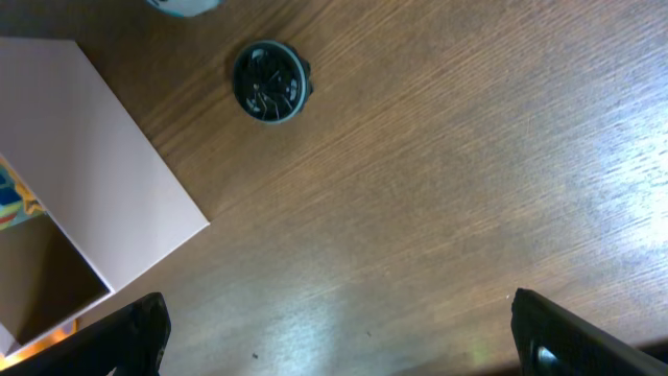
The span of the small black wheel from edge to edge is 2 in.
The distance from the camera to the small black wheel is 9 in.
